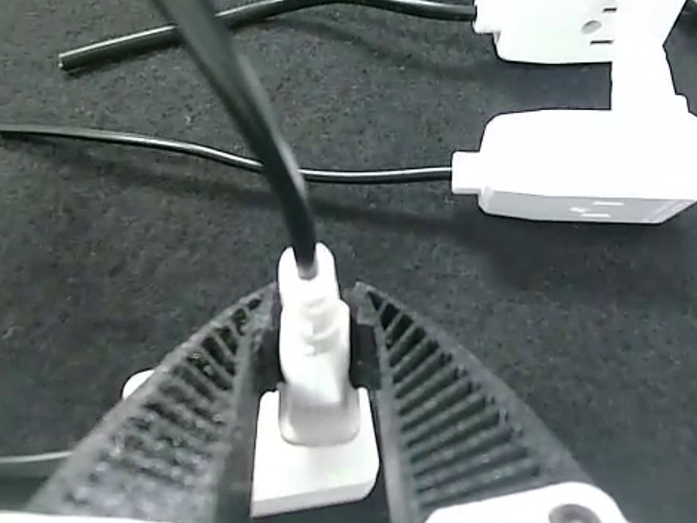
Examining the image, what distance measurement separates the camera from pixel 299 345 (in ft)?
0.388

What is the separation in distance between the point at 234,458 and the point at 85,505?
1.9 centimetres

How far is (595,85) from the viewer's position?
0.192 meters

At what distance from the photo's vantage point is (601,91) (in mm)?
191

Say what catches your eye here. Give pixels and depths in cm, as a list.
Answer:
- white two-prong plug (318,437): 12.9 cm
- white outlet socket (586,168): 15.1 cm

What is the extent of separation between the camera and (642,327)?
6.28 inches

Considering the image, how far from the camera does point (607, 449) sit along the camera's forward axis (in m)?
0.147

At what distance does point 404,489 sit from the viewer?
8.5 cm

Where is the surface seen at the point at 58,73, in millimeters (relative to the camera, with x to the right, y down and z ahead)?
(-86, -56, 201)

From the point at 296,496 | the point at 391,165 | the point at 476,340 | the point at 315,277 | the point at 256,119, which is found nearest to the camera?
the point at 256,119

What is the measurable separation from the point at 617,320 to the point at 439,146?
65 mm

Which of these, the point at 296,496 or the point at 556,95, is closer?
the point at 296,496

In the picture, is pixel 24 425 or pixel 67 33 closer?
pixel 24 425

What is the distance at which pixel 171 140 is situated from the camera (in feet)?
0.604

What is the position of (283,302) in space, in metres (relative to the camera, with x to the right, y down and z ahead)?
(-0.011, 0.007, 0.118)

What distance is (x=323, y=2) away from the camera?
0.203 m

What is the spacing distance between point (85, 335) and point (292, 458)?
0.204ft

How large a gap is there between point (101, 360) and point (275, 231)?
5.1 centimetres
